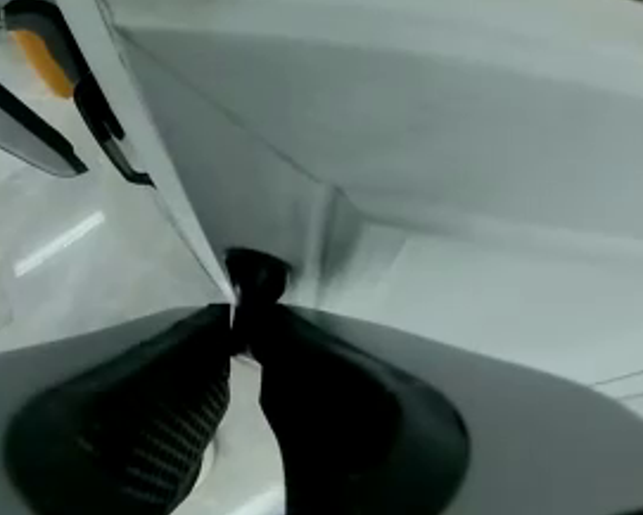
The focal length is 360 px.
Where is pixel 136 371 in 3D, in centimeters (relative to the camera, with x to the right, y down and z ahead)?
(-4.0, 2.8, 7.7)

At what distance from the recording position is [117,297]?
672mm

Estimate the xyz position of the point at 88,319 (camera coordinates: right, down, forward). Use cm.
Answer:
(-45.0, 15.1, 65.2)

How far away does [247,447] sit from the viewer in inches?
23.73

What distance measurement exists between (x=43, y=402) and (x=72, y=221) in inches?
33.35

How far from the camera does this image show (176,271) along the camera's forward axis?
2.301 ft

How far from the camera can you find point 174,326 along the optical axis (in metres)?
0.102

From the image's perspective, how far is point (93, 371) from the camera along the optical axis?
0.232 ft

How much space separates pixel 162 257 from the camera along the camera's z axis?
0.709 meters

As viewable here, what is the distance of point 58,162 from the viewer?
0.147m

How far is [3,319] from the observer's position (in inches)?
24.78

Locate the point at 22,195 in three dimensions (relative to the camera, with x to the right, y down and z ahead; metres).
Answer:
(-0.765, -0.105, 0.731)

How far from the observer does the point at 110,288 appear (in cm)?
67.7
